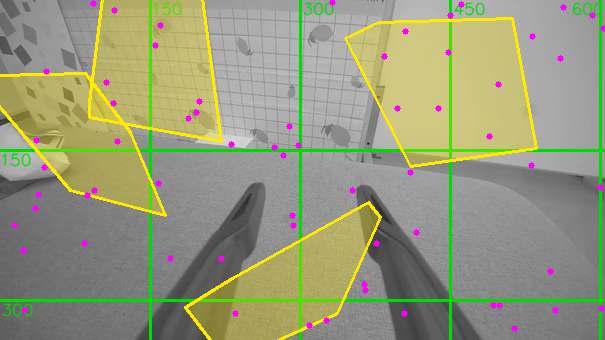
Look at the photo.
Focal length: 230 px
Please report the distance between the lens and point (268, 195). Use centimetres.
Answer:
approximately 34.2 centimeters
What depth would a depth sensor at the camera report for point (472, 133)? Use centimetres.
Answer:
approximately 101.1 centimeters
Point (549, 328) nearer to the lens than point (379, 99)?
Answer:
yes
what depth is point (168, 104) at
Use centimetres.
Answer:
approximately 101.6 centimeters
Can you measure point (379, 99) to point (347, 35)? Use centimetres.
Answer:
approximately 33.0 centimeters
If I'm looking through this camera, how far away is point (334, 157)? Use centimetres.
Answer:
approximately 97.4 centimeters
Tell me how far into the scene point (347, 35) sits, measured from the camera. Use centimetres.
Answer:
approximately 75.3 centimeters
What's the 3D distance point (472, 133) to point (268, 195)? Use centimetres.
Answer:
approximately 105.8 centimeters
